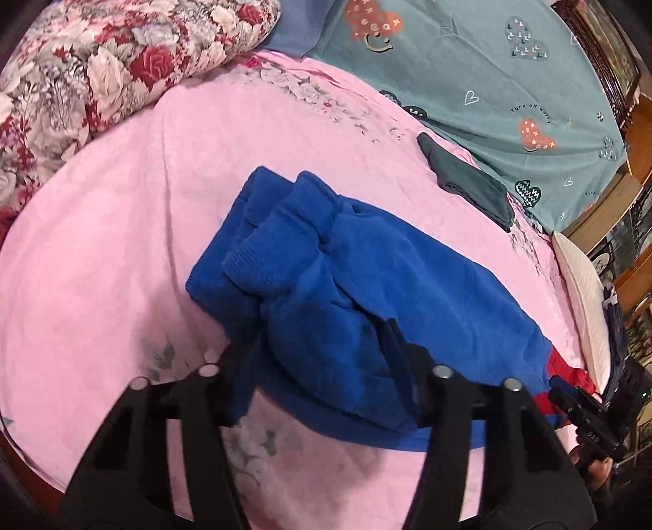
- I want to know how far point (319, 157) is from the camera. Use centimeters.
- ~26.9 centimeters.
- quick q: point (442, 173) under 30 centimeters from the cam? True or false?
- False.
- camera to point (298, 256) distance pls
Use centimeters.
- ~12.3 centimeters.
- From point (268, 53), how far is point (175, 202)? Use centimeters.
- ~50.1 centimeters.
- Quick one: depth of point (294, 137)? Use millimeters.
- ~273 millimeters.
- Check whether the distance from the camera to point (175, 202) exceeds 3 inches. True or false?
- True.
